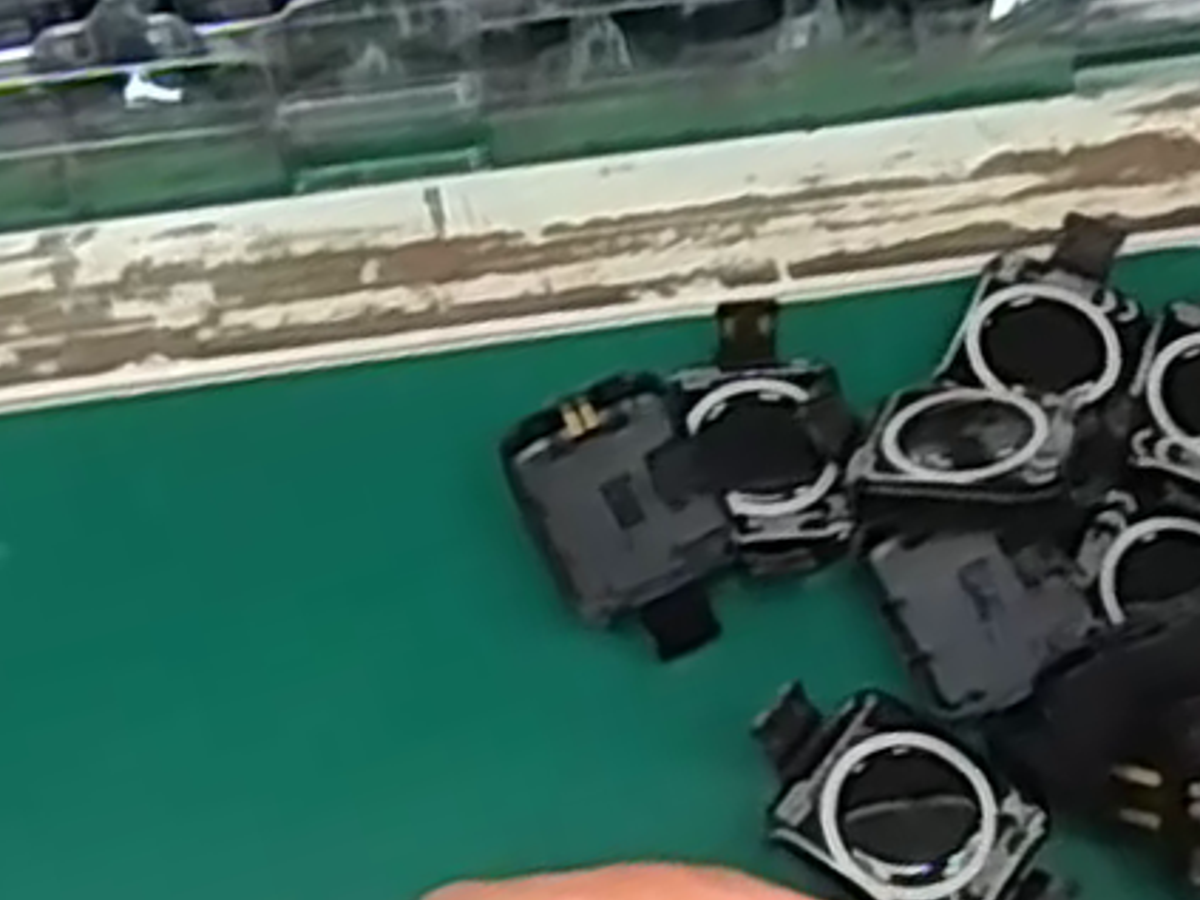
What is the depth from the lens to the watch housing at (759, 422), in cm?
33.1
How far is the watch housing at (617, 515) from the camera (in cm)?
32.4
